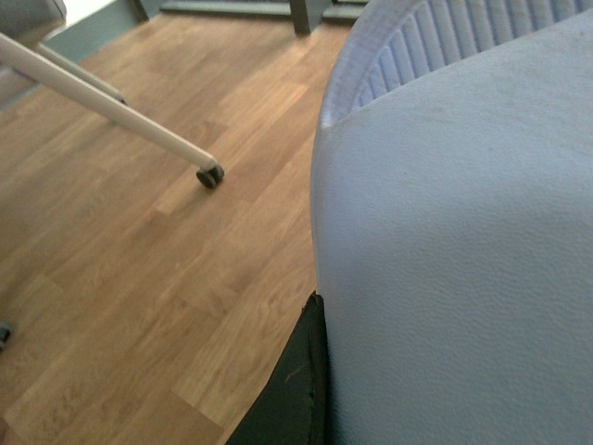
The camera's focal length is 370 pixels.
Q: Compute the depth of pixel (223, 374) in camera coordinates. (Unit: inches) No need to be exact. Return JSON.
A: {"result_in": 21}
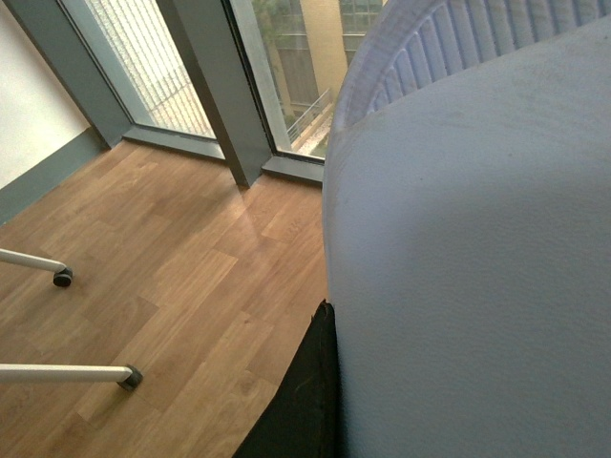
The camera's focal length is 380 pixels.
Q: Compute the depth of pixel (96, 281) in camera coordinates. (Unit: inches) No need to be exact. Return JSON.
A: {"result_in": 42}
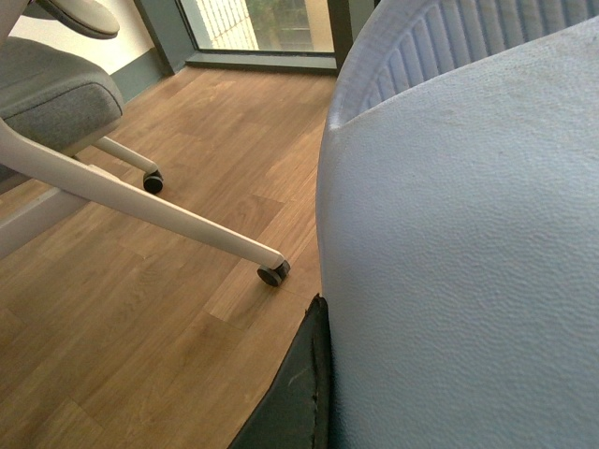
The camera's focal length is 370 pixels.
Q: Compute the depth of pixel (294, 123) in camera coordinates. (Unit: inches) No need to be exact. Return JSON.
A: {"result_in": 43}
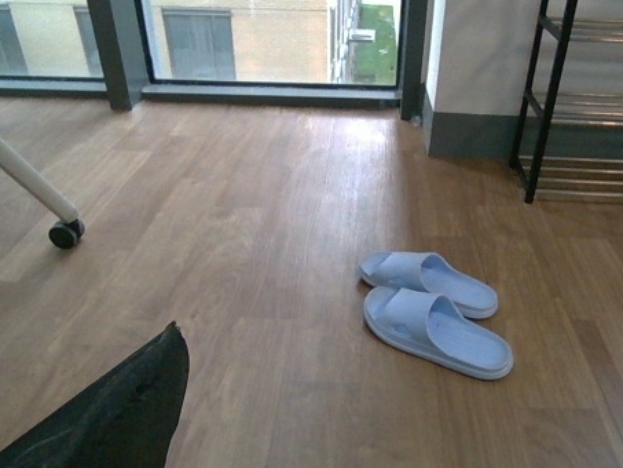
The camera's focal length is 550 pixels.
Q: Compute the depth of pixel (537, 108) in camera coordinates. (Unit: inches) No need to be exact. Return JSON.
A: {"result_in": 46}
